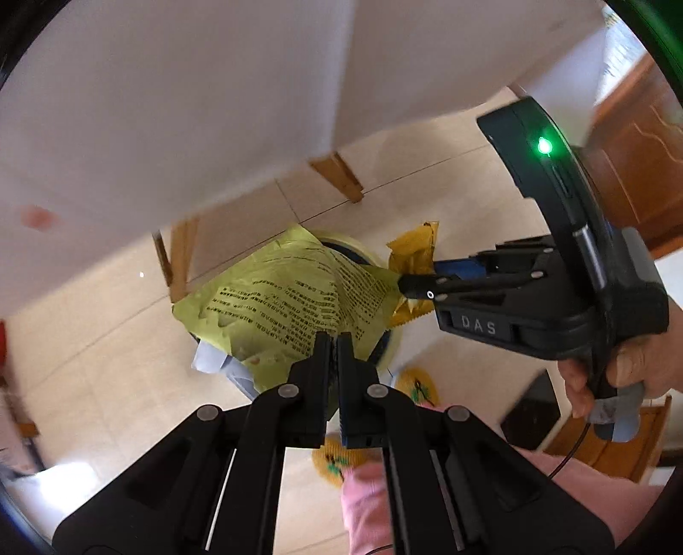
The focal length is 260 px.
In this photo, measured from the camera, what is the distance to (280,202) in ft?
2.131

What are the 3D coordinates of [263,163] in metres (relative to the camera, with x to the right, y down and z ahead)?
(-0.030, -0.044, 0.101)

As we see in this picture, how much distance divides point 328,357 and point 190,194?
0.293 ft

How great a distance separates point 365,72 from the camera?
77 mm

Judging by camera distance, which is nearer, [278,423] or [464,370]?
[278,423]

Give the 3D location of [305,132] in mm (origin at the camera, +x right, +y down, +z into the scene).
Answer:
(-13, -56, 97)

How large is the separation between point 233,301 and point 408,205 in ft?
2.090

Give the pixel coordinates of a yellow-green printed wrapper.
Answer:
[295,299]

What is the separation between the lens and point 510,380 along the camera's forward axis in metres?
0.602

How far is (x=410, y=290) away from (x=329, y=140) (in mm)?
134

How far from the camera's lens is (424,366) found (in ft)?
1.935

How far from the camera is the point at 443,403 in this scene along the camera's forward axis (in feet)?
1.854

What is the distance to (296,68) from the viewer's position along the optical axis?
0.207 ft

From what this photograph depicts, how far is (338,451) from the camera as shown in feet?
1.545

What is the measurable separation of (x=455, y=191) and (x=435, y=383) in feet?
1.846

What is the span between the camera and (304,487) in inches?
18.55

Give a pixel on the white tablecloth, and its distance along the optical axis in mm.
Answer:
[171, 107], 52 mm

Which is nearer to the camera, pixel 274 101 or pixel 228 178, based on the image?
pixel 274 101

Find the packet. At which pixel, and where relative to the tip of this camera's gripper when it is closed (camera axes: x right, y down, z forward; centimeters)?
(416, 256), offset (7.1, -4.6, 9.2)

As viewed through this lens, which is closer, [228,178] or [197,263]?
[228,178]
